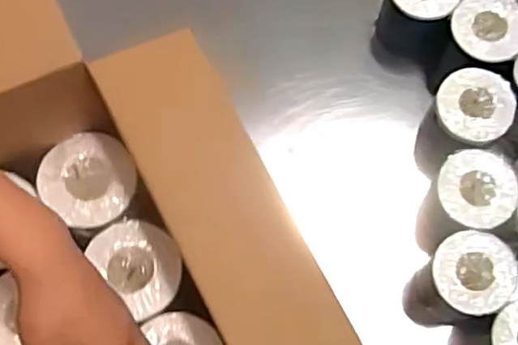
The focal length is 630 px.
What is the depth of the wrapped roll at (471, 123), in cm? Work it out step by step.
Endpoints: (413, 154), (516, 96)
Real span ≈ 15.0 cm
Apparent span = sqrt((516 - 413)^2 + (154 - 96)^2) = 118 px
Distance = focal length * real span / apparent span = 630 * 15.0 / 118 = 80.1 cm
